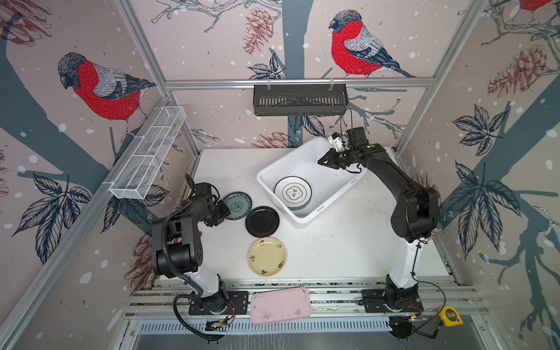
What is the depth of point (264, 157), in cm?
123.5
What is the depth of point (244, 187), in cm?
108.1
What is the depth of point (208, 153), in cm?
124.2
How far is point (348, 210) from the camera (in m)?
0.992
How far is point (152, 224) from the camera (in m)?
0.486
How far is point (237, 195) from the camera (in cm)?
103.7
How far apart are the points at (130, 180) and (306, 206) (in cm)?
68.6
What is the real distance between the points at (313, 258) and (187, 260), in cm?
52.9
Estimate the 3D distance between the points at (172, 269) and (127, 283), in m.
0.498
